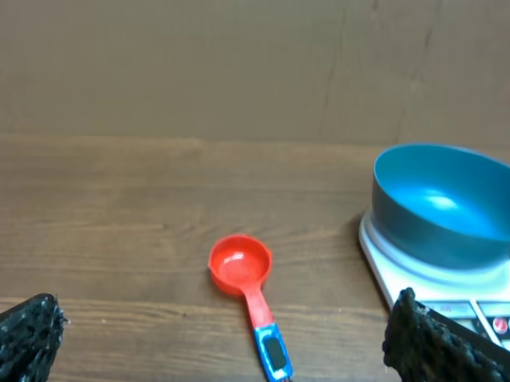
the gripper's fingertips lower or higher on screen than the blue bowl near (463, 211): lower
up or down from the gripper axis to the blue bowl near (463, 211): down
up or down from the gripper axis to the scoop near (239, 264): down
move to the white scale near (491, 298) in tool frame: right: 255 millimeters, down: 168 millimeters and forward: 183 millimeters
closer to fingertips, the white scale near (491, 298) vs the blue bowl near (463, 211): the white scale
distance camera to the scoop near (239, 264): 374 millimeters
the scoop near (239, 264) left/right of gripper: right
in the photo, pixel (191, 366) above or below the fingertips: below
